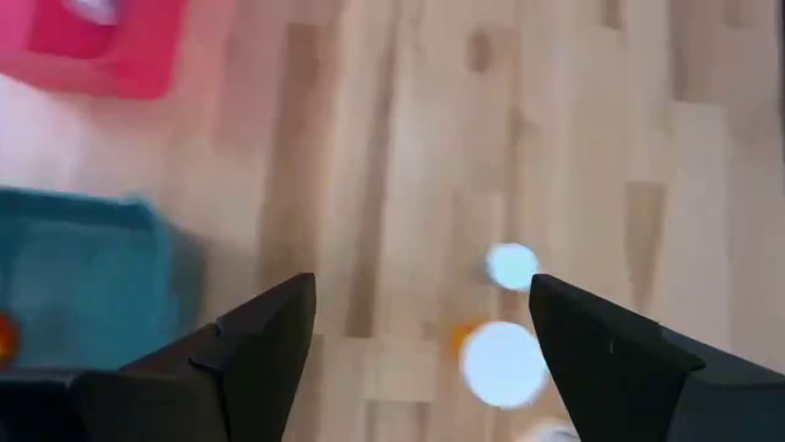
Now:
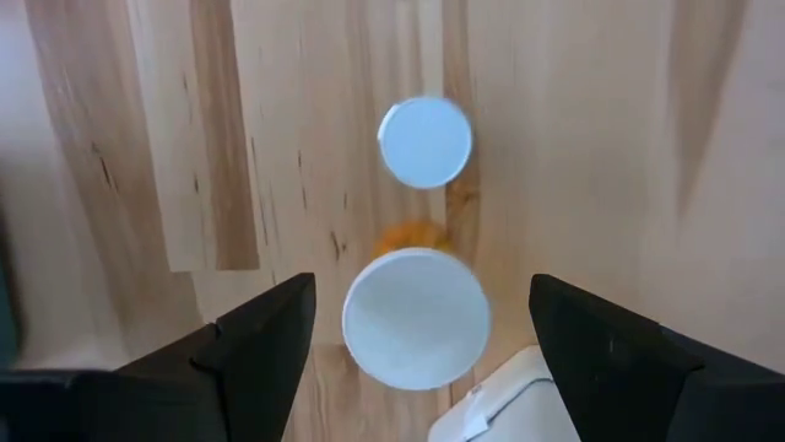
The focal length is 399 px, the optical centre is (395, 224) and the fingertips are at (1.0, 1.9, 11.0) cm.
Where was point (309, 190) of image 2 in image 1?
[416, 295]
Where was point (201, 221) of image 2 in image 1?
[343, 300]
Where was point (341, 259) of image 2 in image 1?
[429, 341]
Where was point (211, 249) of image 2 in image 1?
[342, 320]
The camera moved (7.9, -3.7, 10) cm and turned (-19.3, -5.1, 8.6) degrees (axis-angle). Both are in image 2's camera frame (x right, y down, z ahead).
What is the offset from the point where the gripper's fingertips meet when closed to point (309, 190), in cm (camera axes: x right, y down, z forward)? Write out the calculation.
In image 1: (416, 295)
Lens distortion: small
With the camera's turn undone = (416, 295) rotated by (19.3, 5.1, -8.6) degrees = (452, 153)
Shift in x = 452 - 309 = 143 px
Pixels from centre = 452 - 395 = 57 px
Depth = (focal length * move right - pixels from centre * move ahead) / shift = (399 * 7.9 - 57 * 10) / 143 = (3152.1 - 570) / 143 = 2582.1 / 143 = 18.1 cm
Right of the camera = (x - centre x) * depth / focal length = (309 - 395) * 18.1 / 399 = -3.9 cm
Down from the camera = (y - centre y) * depth / focal length = (190 - 224) * 18.1 / 399 = -1.5 cm
Offset = (right, down, depth) - fingertips = (-3.9, -1.5, 18.1) - (1.0, 1.9, 11.0) = (-4.9, -3.4, 7.1) cm
Is that point where the fingertips would close? no
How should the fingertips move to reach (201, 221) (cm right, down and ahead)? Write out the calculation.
In image 1: (343, 300)
Lens distortion: small
With the camera's turn undone = (343, 300) rotated by (19.3, 5.1, -8.6) degrees = (381, 169)
Shift in x = 381 - 201 = 180 px
Pixels from centre = 381 - 395 = -14 px
Depth = (focal length * move right - pixels from centre * move ahead) / shift = (399 * 7.9 - (-14) * 10) / 180 = (3152.1 - (-140)) / 180 = 3292.1 / 180 = 18.3 cm
Right of the camera = (x - centre x) * depth / focal length = (201 - 395) * 18.3 / 399 = -8.9 cm
Down from the camera = (y - centre y) * depth / focal length = (221 - 224) * 18.3 / 399 = -0.1 cm
Offset = (right, down, depth) - fingertips = (-8.9, -0.1, 18.3) - (1.0, 1.9, 11.0) = (-9.9, -2.0, 7.3) cm
Is that point where the fingertips would close? no
